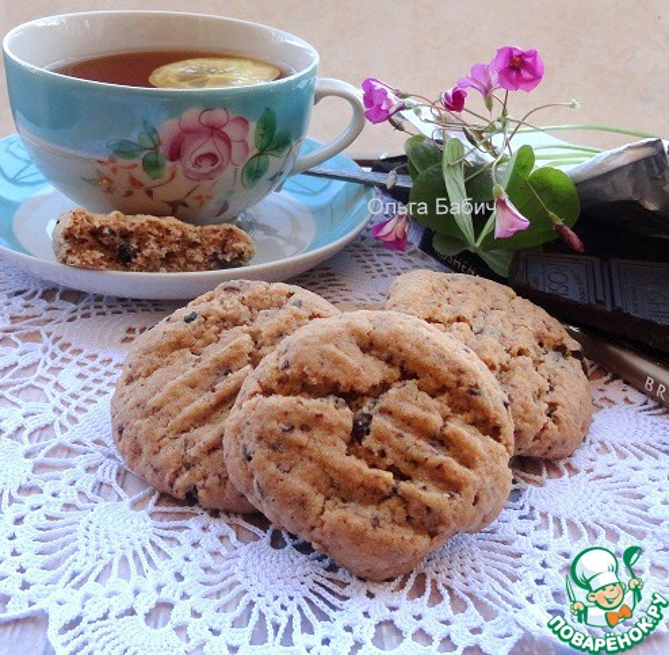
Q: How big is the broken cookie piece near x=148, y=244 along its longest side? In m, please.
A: 0.061
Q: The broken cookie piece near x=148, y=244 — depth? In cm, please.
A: 40.7
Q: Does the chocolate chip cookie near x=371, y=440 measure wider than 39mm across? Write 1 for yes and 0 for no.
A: 1
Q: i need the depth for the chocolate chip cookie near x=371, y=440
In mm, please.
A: 320
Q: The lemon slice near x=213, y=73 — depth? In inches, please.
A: 16.9
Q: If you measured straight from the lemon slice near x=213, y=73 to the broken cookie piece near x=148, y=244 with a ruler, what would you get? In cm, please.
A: 6.3
